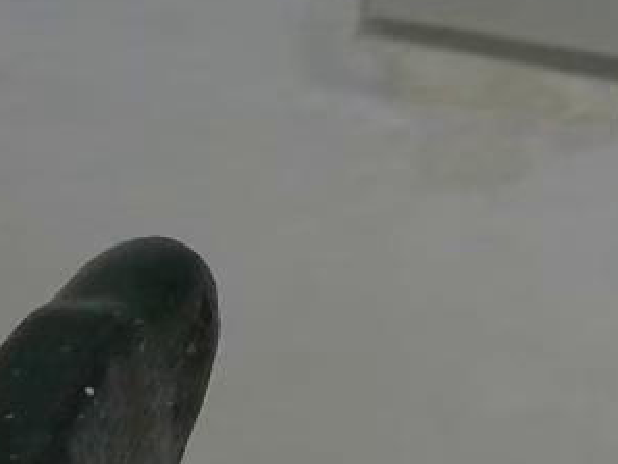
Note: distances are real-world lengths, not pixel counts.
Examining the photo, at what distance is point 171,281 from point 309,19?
206mm

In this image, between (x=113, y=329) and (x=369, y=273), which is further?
(x=369, y=273)

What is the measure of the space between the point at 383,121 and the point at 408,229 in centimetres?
4.5

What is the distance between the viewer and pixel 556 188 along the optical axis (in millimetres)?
301

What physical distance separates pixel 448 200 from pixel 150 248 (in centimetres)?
22.2

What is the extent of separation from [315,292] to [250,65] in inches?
3.72

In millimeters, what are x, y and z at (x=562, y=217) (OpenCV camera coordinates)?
(94, -6, 307)

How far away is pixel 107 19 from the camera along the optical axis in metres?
0.30

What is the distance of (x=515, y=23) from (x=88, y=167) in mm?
164

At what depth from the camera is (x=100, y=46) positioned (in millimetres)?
302

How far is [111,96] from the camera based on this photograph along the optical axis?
311 mm

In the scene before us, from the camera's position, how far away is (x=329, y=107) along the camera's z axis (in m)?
0.30

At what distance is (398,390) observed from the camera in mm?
358

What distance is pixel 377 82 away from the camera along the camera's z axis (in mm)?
291

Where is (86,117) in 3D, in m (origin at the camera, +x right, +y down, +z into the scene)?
(-0.079, -0.041, 0.316)

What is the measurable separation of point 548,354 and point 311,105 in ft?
0.46

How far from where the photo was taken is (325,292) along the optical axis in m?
0.34

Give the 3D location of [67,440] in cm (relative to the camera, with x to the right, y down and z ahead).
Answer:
(-1.8, 1.6, 6.7)

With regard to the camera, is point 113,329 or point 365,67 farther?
point 365,67

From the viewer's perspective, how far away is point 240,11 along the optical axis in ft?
0.94
